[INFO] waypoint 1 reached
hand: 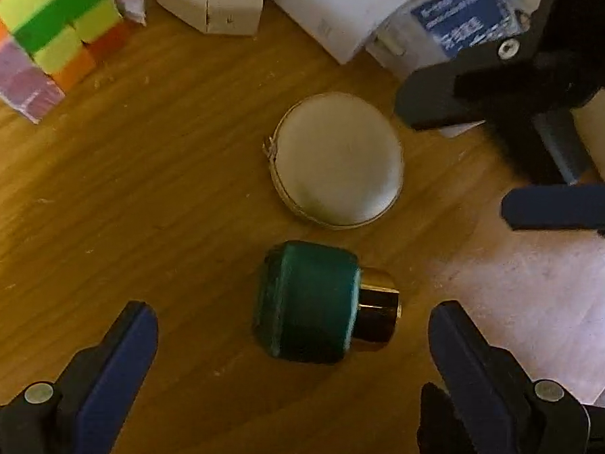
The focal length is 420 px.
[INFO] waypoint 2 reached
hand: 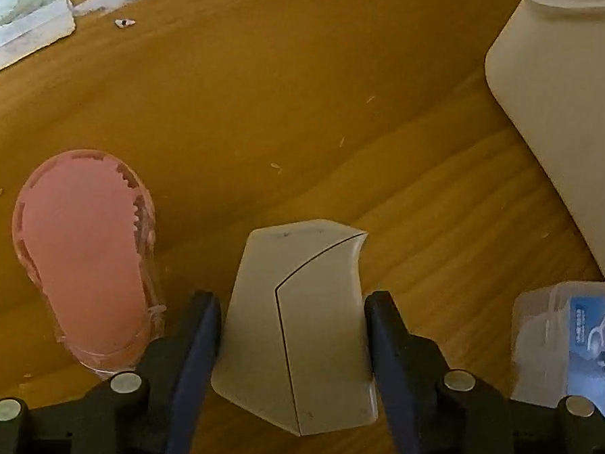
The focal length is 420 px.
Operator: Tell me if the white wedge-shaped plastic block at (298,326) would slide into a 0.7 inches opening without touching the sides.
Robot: No.
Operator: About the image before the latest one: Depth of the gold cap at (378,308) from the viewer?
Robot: Around 5.1 inches.
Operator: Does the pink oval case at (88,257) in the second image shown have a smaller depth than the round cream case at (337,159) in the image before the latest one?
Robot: Yes.
